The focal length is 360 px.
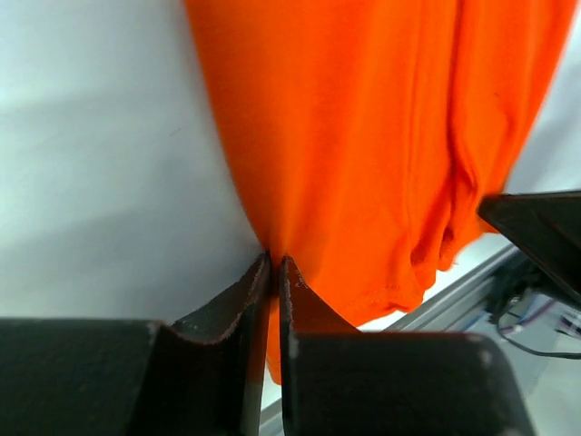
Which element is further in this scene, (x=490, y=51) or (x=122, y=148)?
(x=490, y=51)

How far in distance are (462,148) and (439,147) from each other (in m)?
0.02

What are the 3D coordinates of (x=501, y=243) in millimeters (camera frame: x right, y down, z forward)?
(192, 21, 318)

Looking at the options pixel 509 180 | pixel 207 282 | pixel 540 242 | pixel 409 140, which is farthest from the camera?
pixel 509 180

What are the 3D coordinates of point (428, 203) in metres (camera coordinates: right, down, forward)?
(0.084, -0.010, 0.212)

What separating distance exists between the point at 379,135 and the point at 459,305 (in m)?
0.22

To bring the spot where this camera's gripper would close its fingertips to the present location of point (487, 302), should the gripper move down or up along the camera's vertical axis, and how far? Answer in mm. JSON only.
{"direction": "down", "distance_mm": 66}

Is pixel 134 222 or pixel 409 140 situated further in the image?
pixel 409 140

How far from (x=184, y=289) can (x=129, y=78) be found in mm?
75

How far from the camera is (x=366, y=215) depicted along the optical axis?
0.18m

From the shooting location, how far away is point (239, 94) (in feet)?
0.38

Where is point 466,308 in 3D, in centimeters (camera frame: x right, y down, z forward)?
(16.4, 8.1, 32.6)

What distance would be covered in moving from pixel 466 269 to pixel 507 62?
16.0 cm

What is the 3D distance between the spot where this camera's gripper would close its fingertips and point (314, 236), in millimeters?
23

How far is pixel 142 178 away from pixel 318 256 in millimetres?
86

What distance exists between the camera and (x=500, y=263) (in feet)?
1.09

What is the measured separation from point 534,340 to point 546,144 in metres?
0.43

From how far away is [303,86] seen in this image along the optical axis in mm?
129

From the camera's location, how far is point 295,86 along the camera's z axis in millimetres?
127

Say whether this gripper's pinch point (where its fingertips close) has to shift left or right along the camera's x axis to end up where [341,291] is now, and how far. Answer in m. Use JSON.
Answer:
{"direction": "right", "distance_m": 0.034}

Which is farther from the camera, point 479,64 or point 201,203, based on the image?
point 479,64

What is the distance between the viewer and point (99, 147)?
0.10 metres

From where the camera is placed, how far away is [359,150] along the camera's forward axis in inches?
6.31

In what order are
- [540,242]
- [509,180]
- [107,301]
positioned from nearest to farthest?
[107,301], [540,242], [509,180]

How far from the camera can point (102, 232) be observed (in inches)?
4.28

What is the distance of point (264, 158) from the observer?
5.11 inches

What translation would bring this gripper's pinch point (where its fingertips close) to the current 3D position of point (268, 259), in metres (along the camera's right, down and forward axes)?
(-0.002, -0.002, -0.010)
